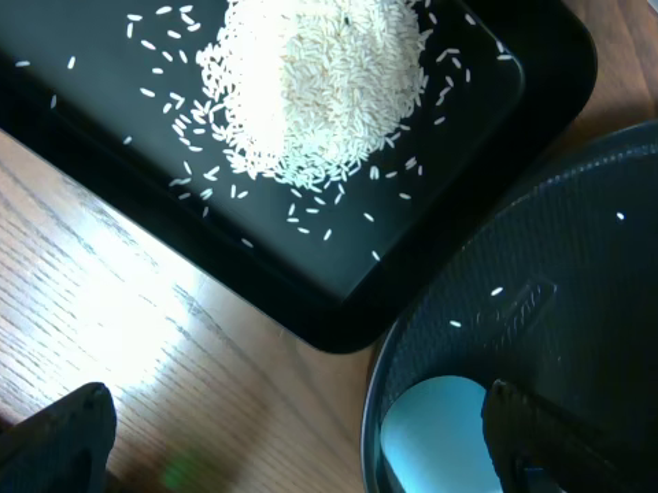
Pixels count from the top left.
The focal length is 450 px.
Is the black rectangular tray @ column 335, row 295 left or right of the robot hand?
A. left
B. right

B.

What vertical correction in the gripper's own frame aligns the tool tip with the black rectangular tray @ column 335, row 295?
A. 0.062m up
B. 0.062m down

B.

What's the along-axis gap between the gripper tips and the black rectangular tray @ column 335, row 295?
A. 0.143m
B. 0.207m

A.

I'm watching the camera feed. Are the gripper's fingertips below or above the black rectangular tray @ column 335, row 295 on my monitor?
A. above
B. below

B.

